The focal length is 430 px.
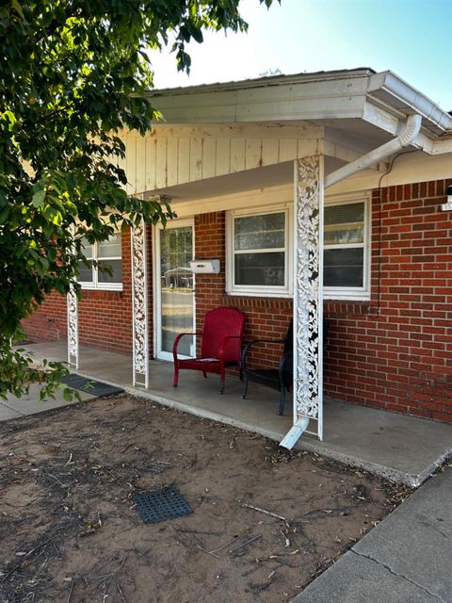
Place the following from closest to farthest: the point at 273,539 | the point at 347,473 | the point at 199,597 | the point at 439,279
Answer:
the point at 199,597
the point at 273,539
the point at 347,473
the point at 439,279

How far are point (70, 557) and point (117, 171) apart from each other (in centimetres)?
217

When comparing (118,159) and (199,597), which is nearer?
(199,597)

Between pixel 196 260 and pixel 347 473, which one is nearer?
pixel 347 473

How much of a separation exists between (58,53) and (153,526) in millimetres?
2889

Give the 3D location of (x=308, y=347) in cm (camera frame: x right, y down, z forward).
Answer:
(71, 39, 371)

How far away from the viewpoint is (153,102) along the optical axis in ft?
12.5

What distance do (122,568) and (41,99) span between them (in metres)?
2.50

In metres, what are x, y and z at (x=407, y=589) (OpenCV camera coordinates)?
(0.85, 1.36, 2.04)

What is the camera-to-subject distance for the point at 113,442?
12.8ft

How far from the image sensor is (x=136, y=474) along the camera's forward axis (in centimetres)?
329

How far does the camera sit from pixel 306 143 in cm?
349

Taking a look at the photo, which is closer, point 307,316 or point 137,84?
point 137,84

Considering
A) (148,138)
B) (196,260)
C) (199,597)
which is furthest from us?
(196,260)

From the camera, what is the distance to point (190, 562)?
2.29m

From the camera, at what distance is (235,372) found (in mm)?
5832

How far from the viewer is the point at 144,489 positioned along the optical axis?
10.1ft

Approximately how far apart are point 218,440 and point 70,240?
2.47 m

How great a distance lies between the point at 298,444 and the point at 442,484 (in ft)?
3.57

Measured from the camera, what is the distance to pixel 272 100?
3115mm

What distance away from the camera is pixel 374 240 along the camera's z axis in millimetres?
4441

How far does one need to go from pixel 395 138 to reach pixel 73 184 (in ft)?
7.93

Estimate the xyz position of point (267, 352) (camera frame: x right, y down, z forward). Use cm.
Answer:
(53, 65, 543)
